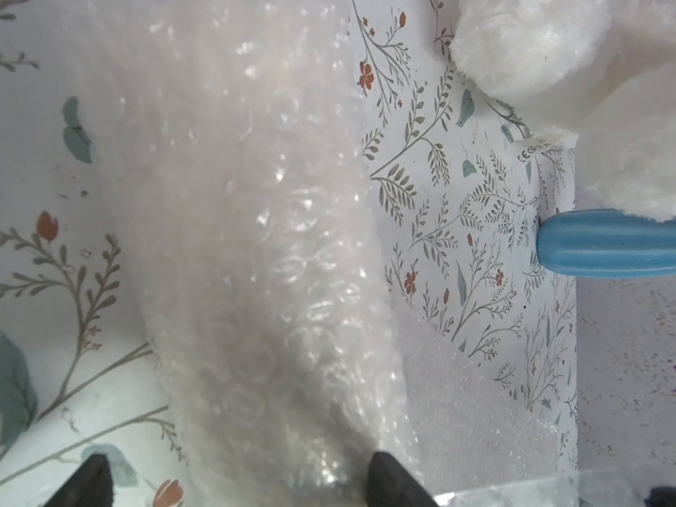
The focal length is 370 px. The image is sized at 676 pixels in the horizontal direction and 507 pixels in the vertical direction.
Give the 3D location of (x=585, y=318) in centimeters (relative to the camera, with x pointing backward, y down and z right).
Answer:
(-60.7, 8.6, 32.6)

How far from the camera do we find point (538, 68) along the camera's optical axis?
0.23 meters

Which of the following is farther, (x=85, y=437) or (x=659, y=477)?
(x=659, y=477)

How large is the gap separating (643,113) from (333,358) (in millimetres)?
220

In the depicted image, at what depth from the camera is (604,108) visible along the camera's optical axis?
253 millimetres

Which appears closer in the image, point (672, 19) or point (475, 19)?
point (475, 19)

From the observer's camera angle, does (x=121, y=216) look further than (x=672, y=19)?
No

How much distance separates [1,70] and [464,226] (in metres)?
0.27

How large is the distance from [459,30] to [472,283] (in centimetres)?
15.3

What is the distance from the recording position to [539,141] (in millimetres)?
362

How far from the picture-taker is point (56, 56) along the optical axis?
8.8cm

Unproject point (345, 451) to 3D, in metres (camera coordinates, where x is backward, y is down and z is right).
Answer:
(-0.098, 0.049, 0.001)

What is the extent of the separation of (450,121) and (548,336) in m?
0.29

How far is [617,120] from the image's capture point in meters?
0.24

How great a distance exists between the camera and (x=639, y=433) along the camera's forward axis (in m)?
0.59

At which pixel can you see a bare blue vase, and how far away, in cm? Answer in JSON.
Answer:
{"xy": [643, 245], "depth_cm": 37.8}

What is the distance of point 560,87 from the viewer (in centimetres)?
25.6

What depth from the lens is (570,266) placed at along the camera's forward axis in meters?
0.41
